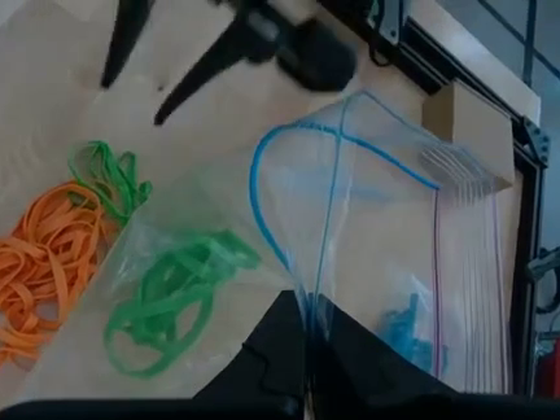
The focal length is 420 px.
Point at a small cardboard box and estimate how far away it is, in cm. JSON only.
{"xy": [463, 118], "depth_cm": 49.9}
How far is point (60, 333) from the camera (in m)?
0.281
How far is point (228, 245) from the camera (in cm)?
36.1
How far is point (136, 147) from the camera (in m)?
0.351
